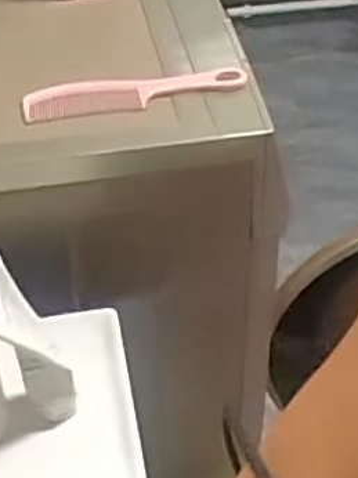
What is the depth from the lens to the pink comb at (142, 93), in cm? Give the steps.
Opposite edges: (21, 106), (248, 79)
Actual size parallel to the image plane ≈ 21.8 cm
Size in pixels = √((248 − 21)² + (106 − 79)²) = 229 px
Focal length ≈ 820 px
Distance from the camera = focal length × actual size ÷ size in pixels = 820 × 21.8 ÷ 229 = 78.1 cm
